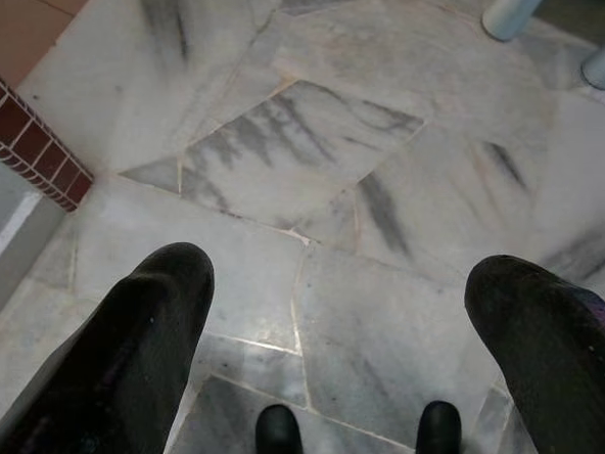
Question: Identify whichever of the spot at (x=168, y=181) and the spot at (x=346, y=16) lies farther from the camera.
Answer: spot at (x=346, y=16)

Question: How far apart are the spot at (x=324, y=206) and the spot at (x=346, y=16) in real space, point to point, in millimeters? Number only.
Answer: 436

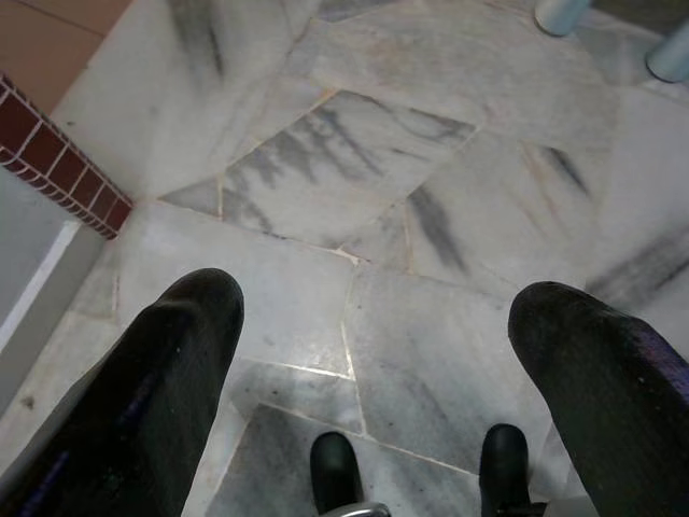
Question: How far apart are the spot at (x=433, y=53) and the spot at (x=304, y=452) in real space, point to point, in millimeters? Number only.
Answer: 768

